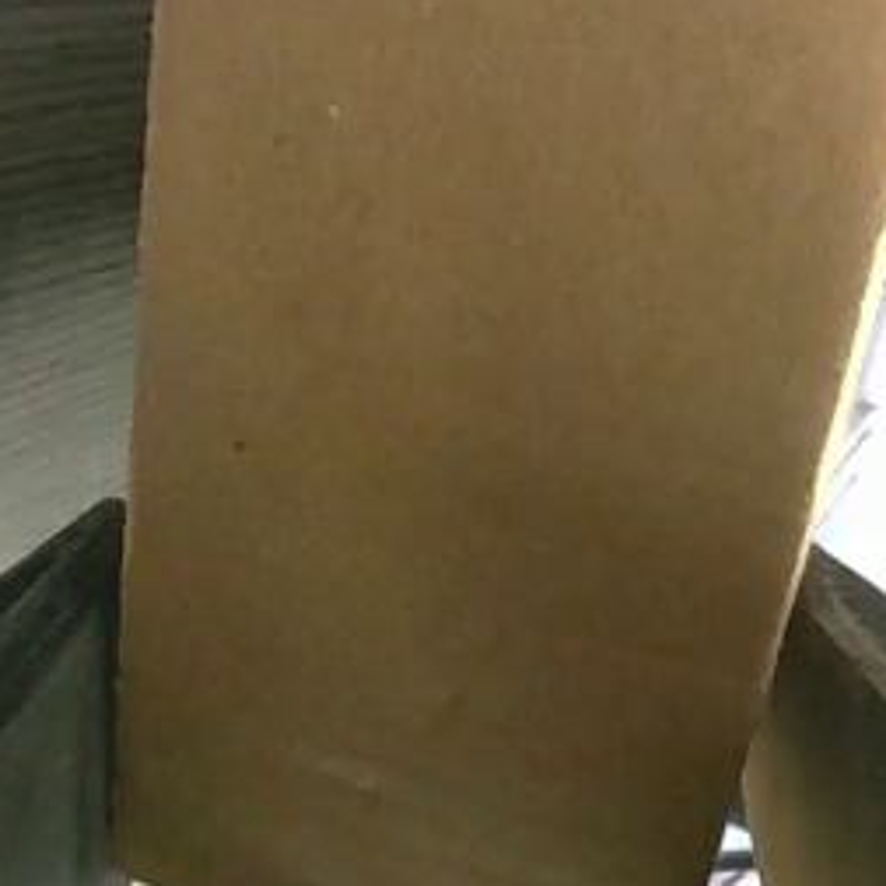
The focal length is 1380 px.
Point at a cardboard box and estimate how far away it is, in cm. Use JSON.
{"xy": [544, 103], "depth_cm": 9.4}
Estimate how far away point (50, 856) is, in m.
0.10
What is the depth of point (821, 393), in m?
0.10
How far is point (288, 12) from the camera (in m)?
0.09
